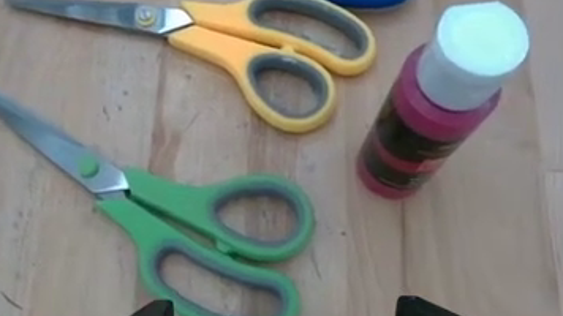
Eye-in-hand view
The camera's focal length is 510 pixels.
Q1. If the magenta bottle seen at (x=442, y=100) tows the yellow scissors behind it, which way is the pair heading in the image, right or left?
A1. right

Q2. If the camera moved only as far as the yellow scissors is away, would it still fall short of the magenta bottle seen at (x=442, y=100)?
A2. no

Q3. If you cut out the yellow scissors and the magenta bottle seen at (x=442, y=100) and pasted them in a row reversing their left-to-right order, which would be leftmost, the yellow scissors or the magenta bottle seen at (x=442, y=100)?
A3. the magenta bottle

Q4. Assuming identical actual sizes, which would cover more pixels: the magenta bottle seen at (x=442, y=100) or the yellow scissors?
A4. the magenta bottle

Q5. Trimming the image from the bottom edge upward, which of the yellow scissors or the magenta bottle seen at (x=442, y=100) stays visible longer?
A5. the yellow scissors

